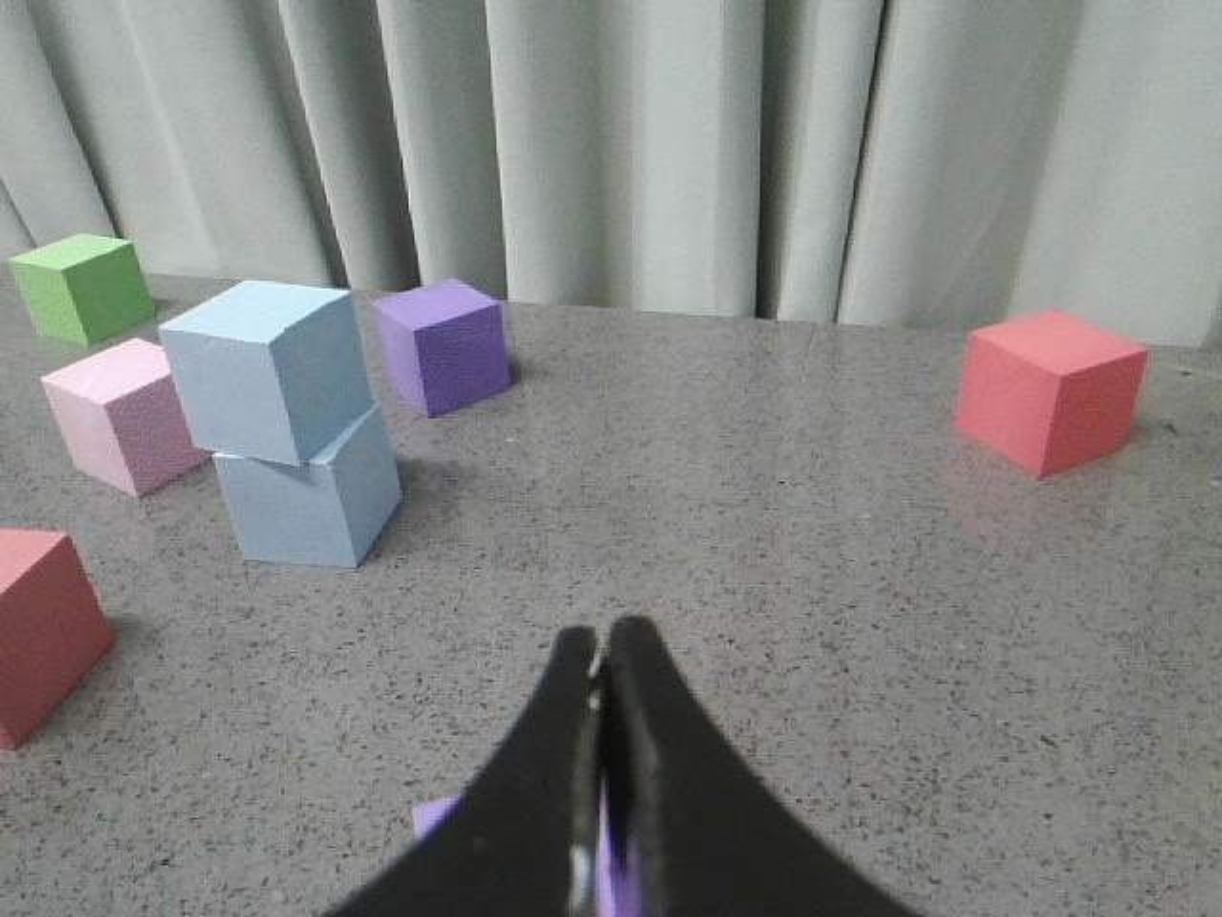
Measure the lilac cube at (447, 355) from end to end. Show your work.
Actual span ≈ 8.0 cm
Edge pixels: (430, 286), (460, 406)
Apparent span = √((460 - 430)² + (406 - 286)²) = 124 px
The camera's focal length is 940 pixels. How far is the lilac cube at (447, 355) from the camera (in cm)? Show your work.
Depth = focal length · actual span / apparent span = 940 · 8.0 / 124 = 60.6 cm
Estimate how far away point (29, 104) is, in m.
0.766
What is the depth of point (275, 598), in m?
0.439
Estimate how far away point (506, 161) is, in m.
0.689
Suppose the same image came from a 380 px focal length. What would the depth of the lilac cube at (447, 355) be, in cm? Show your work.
Depth = focal length · actual span / apparent span = 380 · 8.0 / 124 = 24.5 cm
